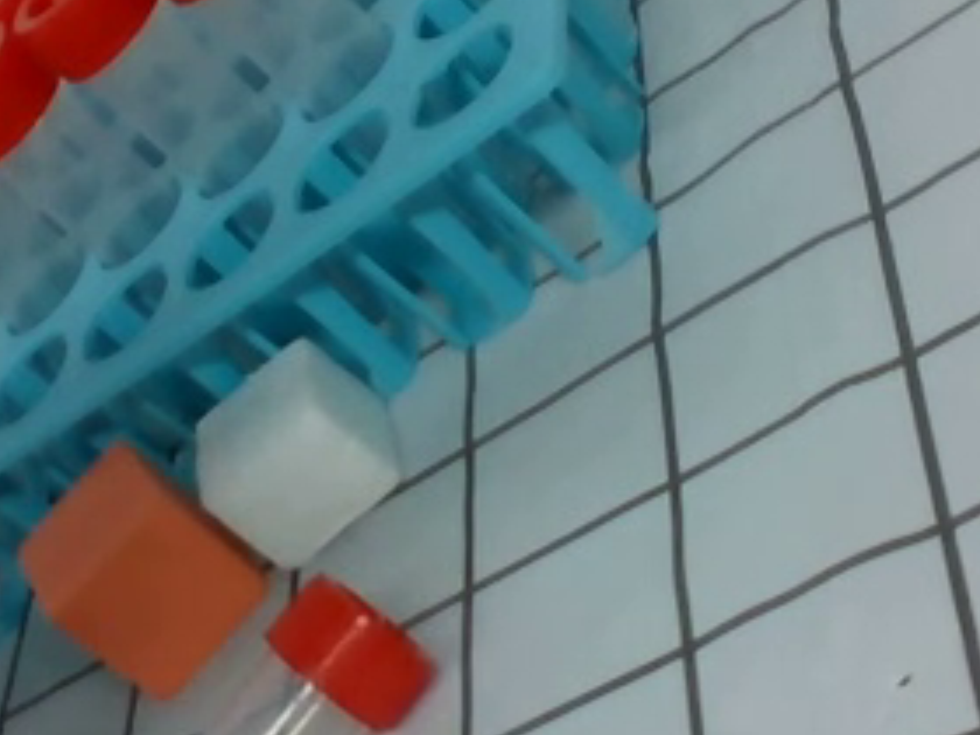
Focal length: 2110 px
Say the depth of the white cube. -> Around 44.0 centimetres
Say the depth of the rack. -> Around 43.8 centimetres
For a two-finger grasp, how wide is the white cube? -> Around 4.3 centimetres
